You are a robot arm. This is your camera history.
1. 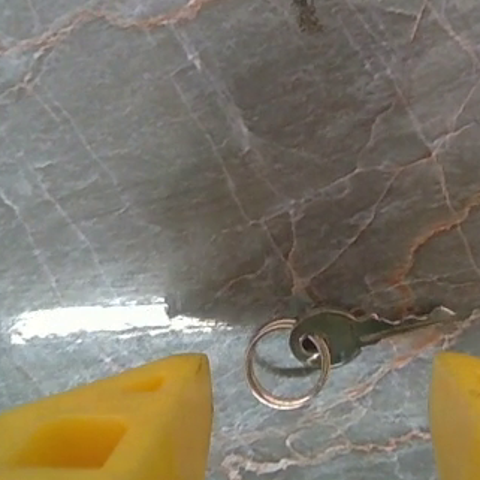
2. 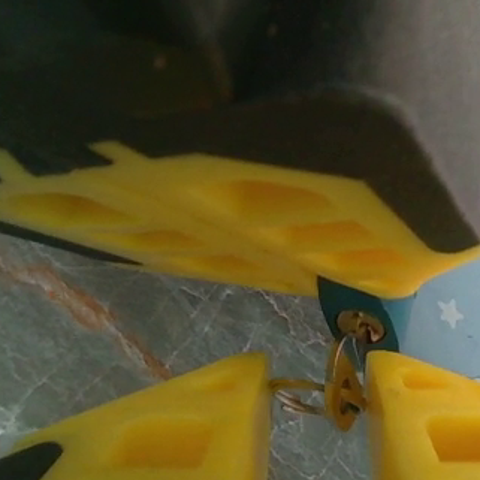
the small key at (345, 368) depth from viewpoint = 10 cm
